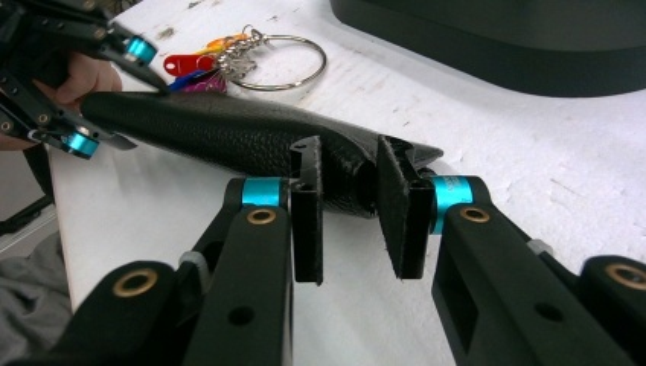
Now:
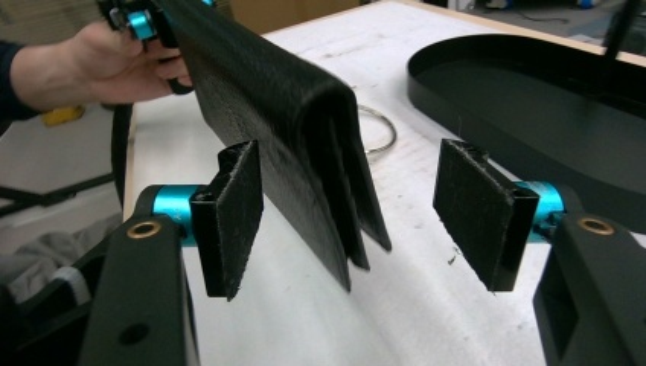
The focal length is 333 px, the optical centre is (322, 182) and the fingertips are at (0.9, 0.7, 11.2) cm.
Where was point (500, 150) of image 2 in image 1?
[435, 44]
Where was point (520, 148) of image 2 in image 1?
[452, 36]
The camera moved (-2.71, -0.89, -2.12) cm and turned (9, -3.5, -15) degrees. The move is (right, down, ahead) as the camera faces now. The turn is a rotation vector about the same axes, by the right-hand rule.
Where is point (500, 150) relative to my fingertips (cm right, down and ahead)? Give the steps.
In image 1: (435, 44)
Lens distortion: small
Without the rotation = (435, 44) rotated by (-9, 3.5, 15) degrees = (477, 134)
Parallax in x = 477 - 500 = -23 px
Pixels from centre = 477 - 322 = 155 px
Depth = (focal length * move right - pixels from centre * move ahead) / parallax = (333 * (-2.71) - 155 * (-2.12)) / (-23) = (-902.43 - (-328.6)) / (-23) = -573.83 / (-23) = 24.9 cm
Right of the camera = (x - centre x) * depth / focal length = (500 - 322) * 24.9 / 333 = 13.3 cm
Down from the camera = (y - centre y) * depth / focal length = (150 - 182) * 24.9 / 333 = -2.4 cm
From the fingertips = (right, down, depth) - fingertips = (13.3, -2.4, 24.9) - (0.9, 0.7, 11.2) = (12.4, -3.1, 13.7) cm
Would closing now pinch that exact spot? no
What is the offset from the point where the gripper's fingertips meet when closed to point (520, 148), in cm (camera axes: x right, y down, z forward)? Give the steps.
In image 1: (452, 36)
Lens distortion: small
Without the rotation = (452, 36) rotated by (-9, 3.5, 15) degrees = (496, 131)
Parallax in x = 496 - 520 = -24 px
Pixels from centre = 496 - 322 = 174 px
Depth = (focal length * move right - pixels from centre * move ahead) / parallax = (333 * (-2.71) - 174 * (-2.12)) / (-24) = (-902.43 - (-368.88)) / (-24) = -533.55 / (-24) = 22.2 cm
Right of the camera = (x - centre x) * depth / focal length = (520 - 322) * 22.2 / 333 = 13.2 cm
Down from the camera = (y - centre y) * depth / focal length = (148 - 182) * 22.2 / 333 = -2.3 cm
From the fingertips = (right, down, depth) - fingertips = (13.2, -2.3, 22.2) - (0.9, 0.7, 11.2) = (12.3, -3.0, 11.0) cm
Would closing now pinch that exact spot? no
